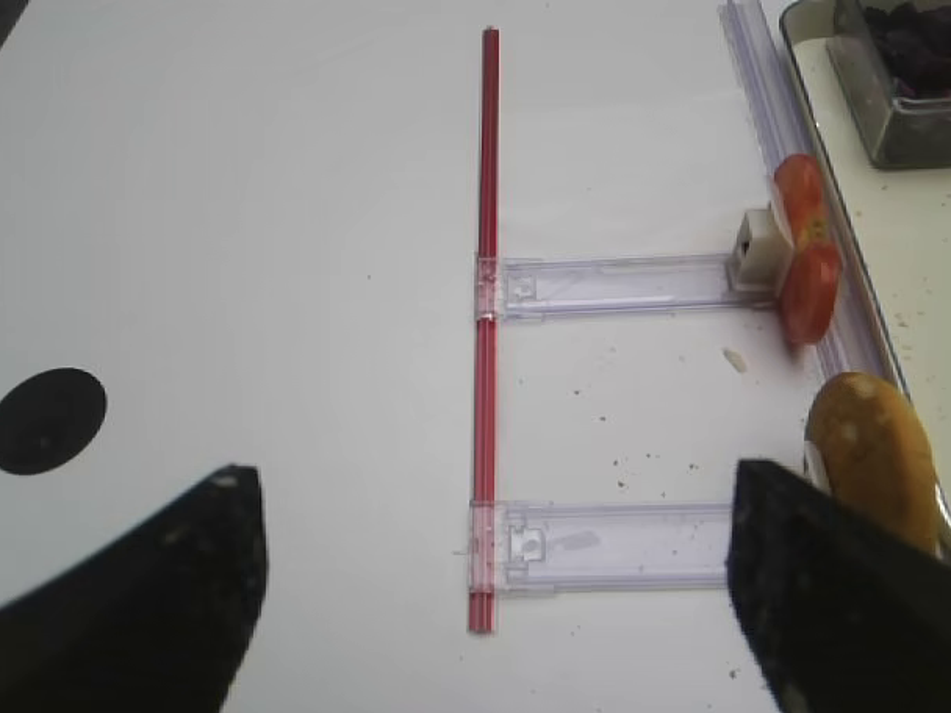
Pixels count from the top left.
> Looking at the gripper, is the tomato slice located at (809, 293) off to its left or its right?
(A) left
(B) right
B
> What advance is still needed to bring the fingertips level with the tomato slice located at (809, 293)?
(A) 0.045m
(B) 0.076m
(C) 0.128m
(D) 0.215m
D
